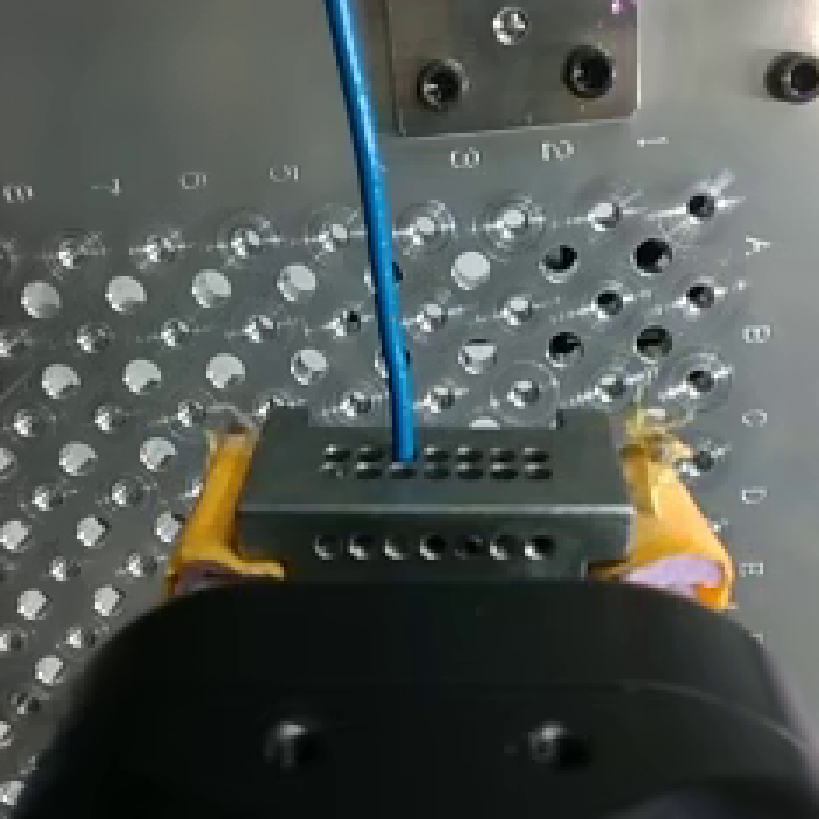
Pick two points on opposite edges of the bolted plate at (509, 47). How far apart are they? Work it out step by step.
Real size: about 5.1 cm
Edge pixels: (386, 57), (635, 57)
Size in the image = 635 - 386 = 249 px
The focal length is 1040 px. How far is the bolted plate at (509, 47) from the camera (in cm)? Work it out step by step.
Depth = focal length * real size / size in the image = 1040 * 5.1 / 249 = 21.3 cm
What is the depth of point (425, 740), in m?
0.07
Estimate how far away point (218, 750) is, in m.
0.07
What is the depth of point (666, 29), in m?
0.22
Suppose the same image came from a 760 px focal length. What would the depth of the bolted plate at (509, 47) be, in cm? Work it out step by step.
Depth = focal length * real size / size in the image = 760 * 5.1 / 249 = 15.6 cm
